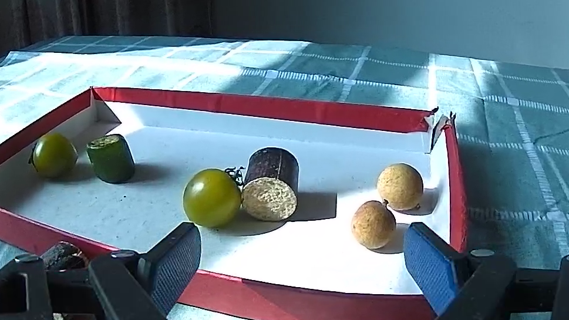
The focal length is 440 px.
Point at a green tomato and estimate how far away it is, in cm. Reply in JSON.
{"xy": [211, 194], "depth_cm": 24.7}
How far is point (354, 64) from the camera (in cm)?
55.1
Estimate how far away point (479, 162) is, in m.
0.330
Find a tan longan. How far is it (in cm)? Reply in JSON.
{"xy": [400, 185], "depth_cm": 26.3}
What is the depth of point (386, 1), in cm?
111.9
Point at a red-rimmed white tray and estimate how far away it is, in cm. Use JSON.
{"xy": [302, 273], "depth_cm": 22.9}
